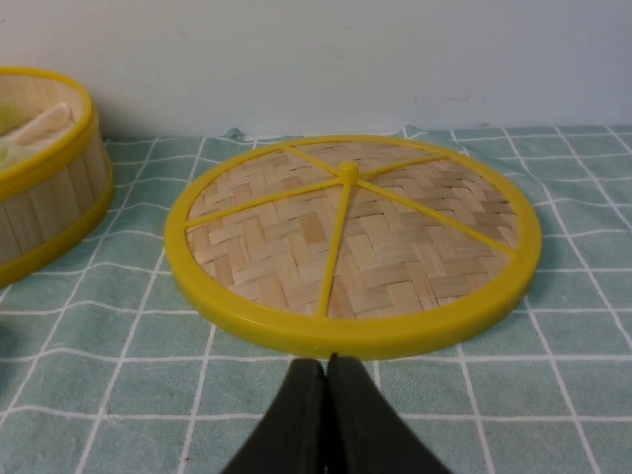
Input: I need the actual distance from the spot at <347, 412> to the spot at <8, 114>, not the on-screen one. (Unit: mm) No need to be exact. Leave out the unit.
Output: 534
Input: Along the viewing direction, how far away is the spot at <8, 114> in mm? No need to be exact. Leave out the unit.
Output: 527
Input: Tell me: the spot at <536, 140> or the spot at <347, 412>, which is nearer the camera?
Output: spot at <347, 412>
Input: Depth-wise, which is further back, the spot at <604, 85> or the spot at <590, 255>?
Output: spot at <604, 85>
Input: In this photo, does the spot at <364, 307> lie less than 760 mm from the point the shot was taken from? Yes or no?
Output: Yes.
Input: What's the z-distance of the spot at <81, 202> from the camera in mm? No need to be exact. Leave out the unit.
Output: 425
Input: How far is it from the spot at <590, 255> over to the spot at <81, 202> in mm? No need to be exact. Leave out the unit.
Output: 351
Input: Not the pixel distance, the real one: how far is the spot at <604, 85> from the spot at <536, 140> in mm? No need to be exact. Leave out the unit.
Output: 76
